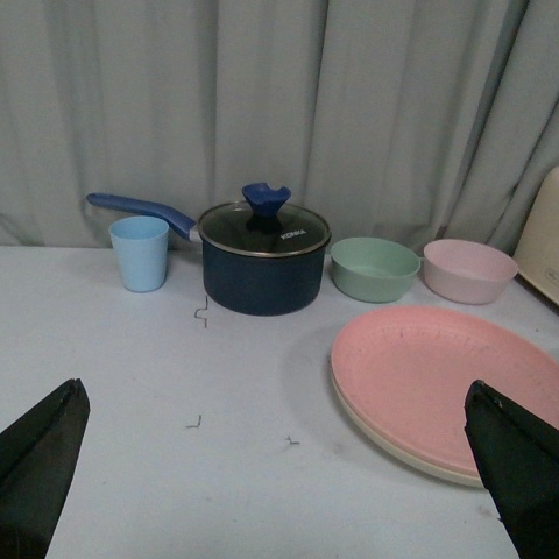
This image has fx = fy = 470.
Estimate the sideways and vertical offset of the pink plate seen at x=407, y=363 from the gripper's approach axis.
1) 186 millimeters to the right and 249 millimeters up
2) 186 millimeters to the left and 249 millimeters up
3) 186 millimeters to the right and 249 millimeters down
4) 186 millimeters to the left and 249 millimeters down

3) 186 millimeters to the right and 249 millimeters down

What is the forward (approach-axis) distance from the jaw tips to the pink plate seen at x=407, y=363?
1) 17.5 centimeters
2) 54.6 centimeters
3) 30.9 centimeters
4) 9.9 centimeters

3) 30.9 centimeters

